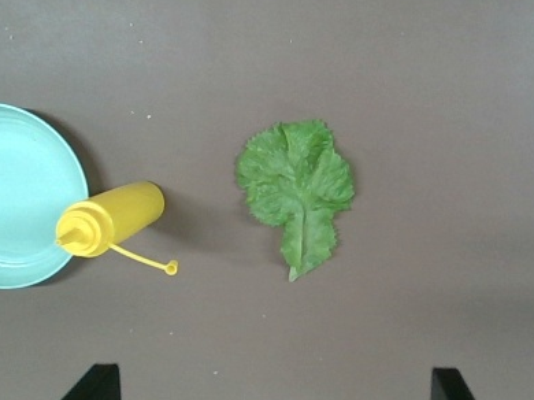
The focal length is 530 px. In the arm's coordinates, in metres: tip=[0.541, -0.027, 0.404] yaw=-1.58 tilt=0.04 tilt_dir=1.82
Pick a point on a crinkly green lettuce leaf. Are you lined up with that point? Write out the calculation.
Crinkly green lettuce leaf: at (296, 186)
Going straight down, the gripper lands at: (315, 197)
Offset right in the picture ≈ -0.020 m
Offset up in the picture ≈ 0.011 m
Picture right, in the arm's axes = (cos(yaw), sin(yaw)) = (cos(-1.58), sin(-1.58)) = (-0.009, -1.000)
Picture up, in the arm's axes = (-sin(yaw), cos(yaw)) = (1.000, -0.009)
Move = offset right × picture right + offset up × picture up = -0.020 × (-0.009, -1.000) + 0.011 × (1.000, -0.009) = (0.011, 0.020) m
Goal = tip + move = (0.541, -0.027) + (0.011, 0.020) = (0.552, -0.007) m
Length of the move = √(0.011² + 0.020²) = 0.023 m
Lined up (within 0.02 m)? 0.023 ≥ 0.02, so no
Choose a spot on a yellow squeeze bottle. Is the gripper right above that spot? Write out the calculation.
Yellow squeeze bottle: at (114, 218)
Going straight down, the gripper lands at: (315, 197)
Offset right in the picture ≈ -0.170 m
Offset up in the picture ≈ -0.003 m
Picture right, in the arm's axes = (cos(yaw), sin(yaw)) = (cos(-1.58), sin(-1.58)) = (-0.009, -1.000)
Picture up, in the arm's axes = (-sin(yaw), cos(yaw)) = (1.000, -0.009)
Move = offset right × picture right + offset up × picture up = -0.170 × (-0.009, -1.000) + (-0.003) × (1.000, -0.009) = (-0.001, 0.170) m
Goal = tip + move = (0.541, -0.027) + (-0.001, 0.170) = (0.540, 0.143) m
Length of the move = √((-0.001)² + 0.170²) = 0.170 m
Lined up (within 0.02 m)? 0.170 ≥ 0.02, so no
